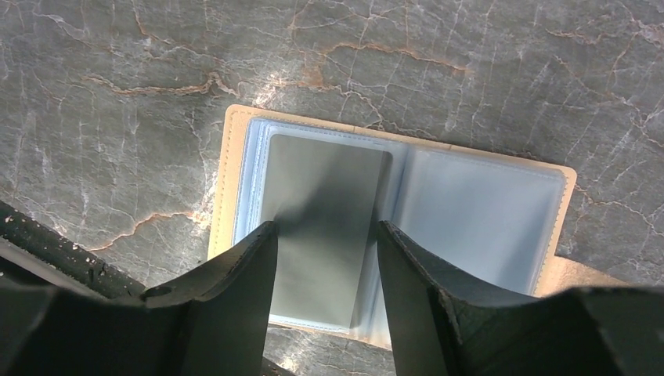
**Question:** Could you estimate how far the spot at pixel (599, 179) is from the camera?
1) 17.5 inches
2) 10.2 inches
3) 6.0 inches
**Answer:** 3

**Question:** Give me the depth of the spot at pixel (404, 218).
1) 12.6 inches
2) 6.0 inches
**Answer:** 2

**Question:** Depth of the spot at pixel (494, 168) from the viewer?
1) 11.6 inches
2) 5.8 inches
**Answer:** 2

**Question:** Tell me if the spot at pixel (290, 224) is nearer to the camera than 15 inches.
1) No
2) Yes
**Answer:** 2

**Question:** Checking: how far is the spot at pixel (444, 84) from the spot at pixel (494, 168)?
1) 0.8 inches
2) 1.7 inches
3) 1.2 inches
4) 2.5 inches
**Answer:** 2

